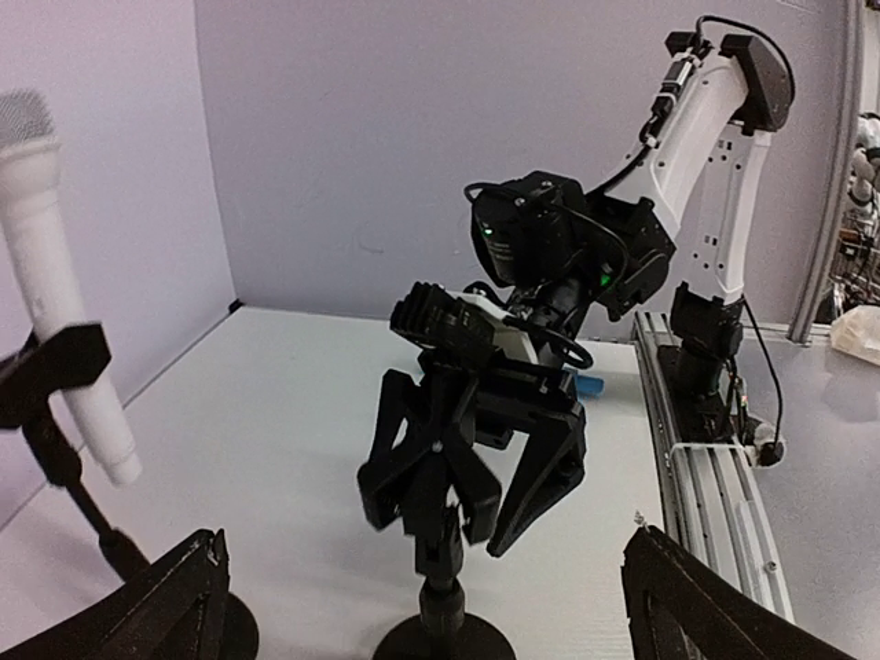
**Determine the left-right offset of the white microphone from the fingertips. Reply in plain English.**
Close to 7.4 in left.

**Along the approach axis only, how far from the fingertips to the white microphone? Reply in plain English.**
Close to 4.5 in.

